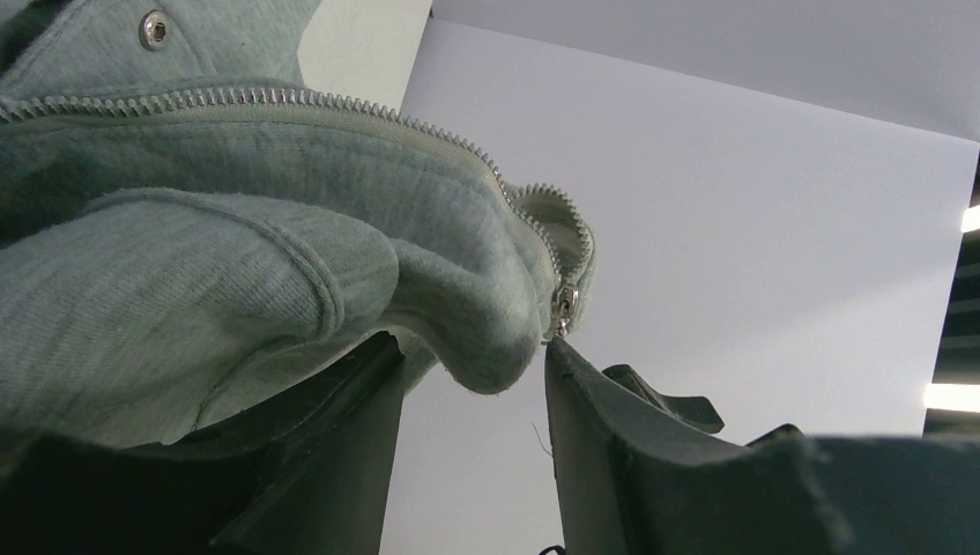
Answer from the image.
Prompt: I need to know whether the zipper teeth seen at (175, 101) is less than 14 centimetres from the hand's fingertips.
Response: yes

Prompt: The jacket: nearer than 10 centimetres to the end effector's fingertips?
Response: yes

